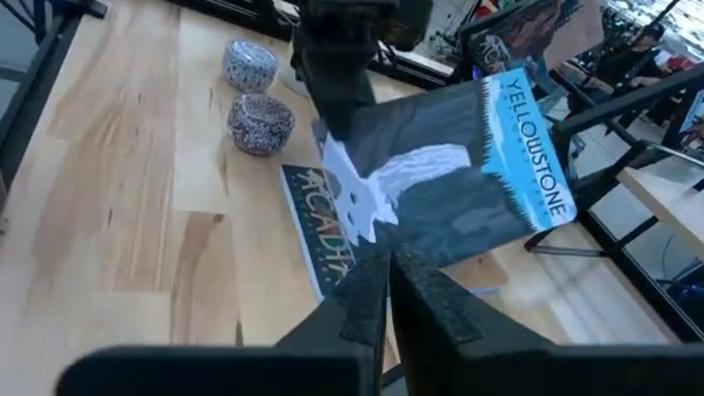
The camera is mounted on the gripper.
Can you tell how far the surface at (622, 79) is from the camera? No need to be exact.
It's 330 cm away.

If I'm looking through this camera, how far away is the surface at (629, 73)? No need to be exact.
Approximately 328 cm.

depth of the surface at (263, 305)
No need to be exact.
About 27 cm from the camera.

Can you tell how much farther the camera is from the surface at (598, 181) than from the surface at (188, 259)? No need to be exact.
17 cm farther.

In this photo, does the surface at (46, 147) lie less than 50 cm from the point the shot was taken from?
yep

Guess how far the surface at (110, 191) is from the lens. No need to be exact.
It's 28 cm away.

